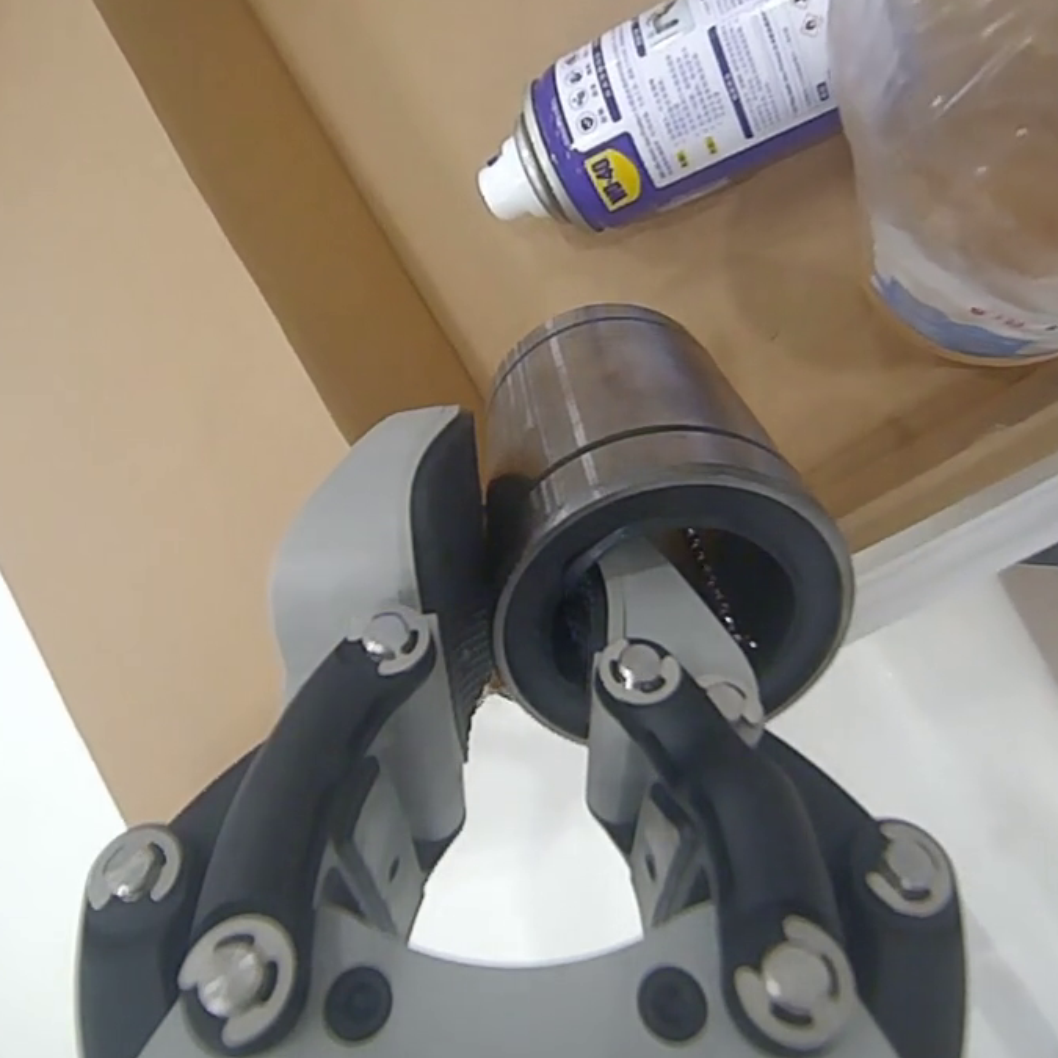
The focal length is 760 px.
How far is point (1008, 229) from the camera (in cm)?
7.6
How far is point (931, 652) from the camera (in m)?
0.20
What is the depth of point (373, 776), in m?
0.08
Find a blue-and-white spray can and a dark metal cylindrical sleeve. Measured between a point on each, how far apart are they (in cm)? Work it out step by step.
Blue-and-white spray can: at (674, 101), depth ≈ 17.0 cm
Dark metal cylindrical sleeve: at (648, 489), depth ≈ 9.7 cm
Gap in the image plane ≈ 8.9 cm
Depth gap = 17.0 − 9.7 = 7.3 cm
Straight-line distance = √(gap in the image plane² + depth gap²) = √(8.9² + 7.3²) = 11.5 cm
